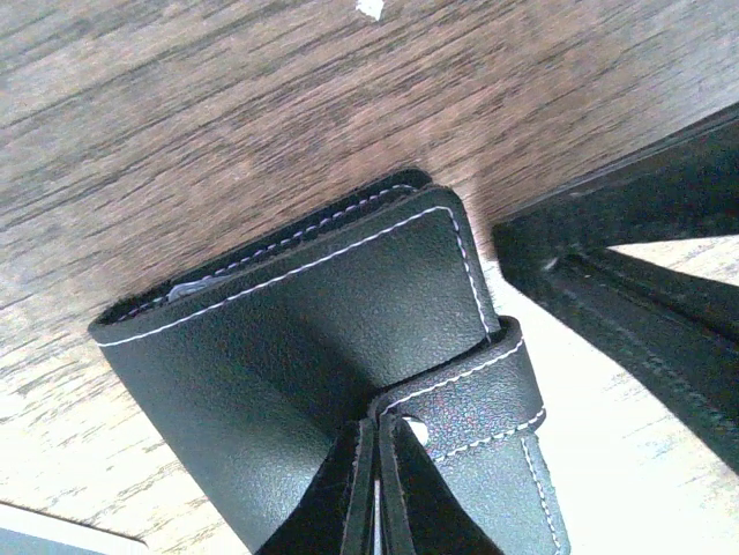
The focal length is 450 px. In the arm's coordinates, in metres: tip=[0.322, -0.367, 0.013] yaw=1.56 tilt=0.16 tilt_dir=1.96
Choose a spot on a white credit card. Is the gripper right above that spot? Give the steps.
White credit card: at (29, 532)
Going straight down, the gripper lands at: (371, 418)
Offset right in the picture ≈ -0.078 m
Offset up in the picture ≈ -0.022 m
Picture right, in the arm's axes = (cos(yaw), sin(yaw)) = (cos(1.56), sin(1.56)) = (0.011, 1.000)
Picture up, in the arm's axes = (-sin(yaw), cos(yaw)) = (-1.000, 0.011)
Move = offset right × picture right + offset up × picture up = -0.078 × (0.011, 1.000) + (-0.022) × (-1.000, 0.011) = (0.021, -0.078) m
New position = tip + move = (0.322, -0.367) + (0.021, -0.078) = (0.343, -0.445) m
Distance to move = √(0.021² + (-0.078)²) = 0.081 m
Lined up (within 0.02 m)? 0.081 ≥ 0.02, so no
